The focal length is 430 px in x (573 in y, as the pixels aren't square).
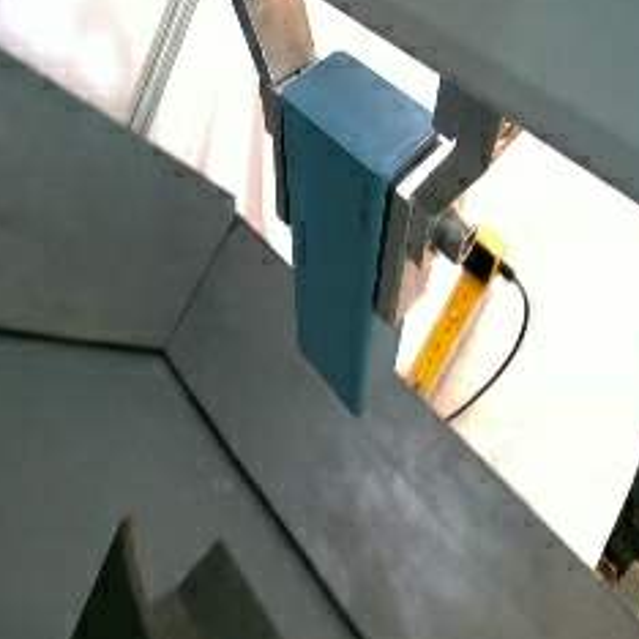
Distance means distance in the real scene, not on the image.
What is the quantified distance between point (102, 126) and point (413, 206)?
49.8 centimetres

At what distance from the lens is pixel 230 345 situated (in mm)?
551

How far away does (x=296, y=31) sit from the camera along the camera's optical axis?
130 mm

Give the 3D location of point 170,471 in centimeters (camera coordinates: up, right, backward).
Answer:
(-10.8, -14.1, -40.2)

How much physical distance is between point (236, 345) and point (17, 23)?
68.1 centimetres

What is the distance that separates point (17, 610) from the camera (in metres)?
0.238

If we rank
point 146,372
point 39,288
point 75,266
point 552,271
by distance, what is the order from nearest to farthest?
point 39,288, point 75,266, point 146,372, point 552,271

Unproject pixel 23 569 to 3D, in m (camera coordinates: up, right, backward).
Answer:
(-0.114, -0.181, -0.255)

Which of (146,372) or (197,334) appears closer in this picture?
(146,372)

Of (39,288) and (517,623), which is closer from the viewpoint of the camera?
(517,623)

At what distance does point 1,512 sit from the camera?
0.895 feet

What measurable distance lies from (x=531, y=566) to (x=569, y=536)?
66mm

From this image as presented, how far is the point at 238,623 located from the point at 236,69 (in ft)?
2.634

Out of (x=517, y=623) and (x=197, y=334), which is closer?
(x=517, y=623)

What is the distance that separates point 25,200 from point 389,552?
0.443 m

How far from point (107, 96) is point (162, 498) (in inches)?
32.12

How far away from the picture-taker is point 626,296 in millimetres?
488

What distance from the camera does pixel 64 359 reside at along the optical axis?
0.424 m

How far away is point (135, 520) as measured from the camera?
0.334 m

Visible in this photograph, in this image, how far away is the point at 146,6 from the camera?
0.928 meters

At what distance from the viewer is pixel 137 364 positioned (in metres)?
0.502

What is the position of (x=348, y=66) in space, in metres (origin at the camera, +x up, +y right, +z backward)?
(0.058, 0.009, -0.132)

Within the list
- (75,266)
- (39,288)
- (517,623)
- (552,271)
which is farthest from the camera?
(552,271)
